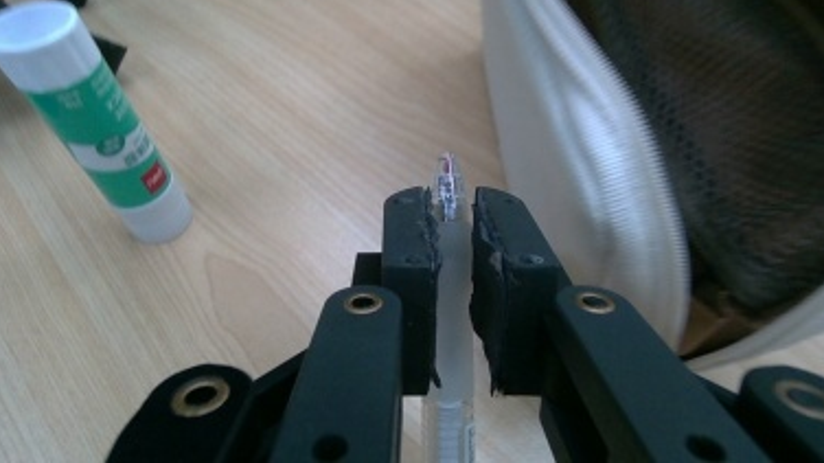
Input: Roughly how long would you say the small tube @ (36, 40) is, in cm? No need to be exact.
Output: My estimate is 9 cm.
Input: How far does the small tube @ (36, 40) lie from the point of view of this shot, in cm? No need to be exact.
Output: Approximately 13 cm.
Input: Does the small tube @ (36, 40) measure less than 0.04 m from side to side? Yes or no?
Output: yes
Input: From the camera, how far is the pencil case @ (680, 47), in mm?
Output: Somewhere near 170 mm.
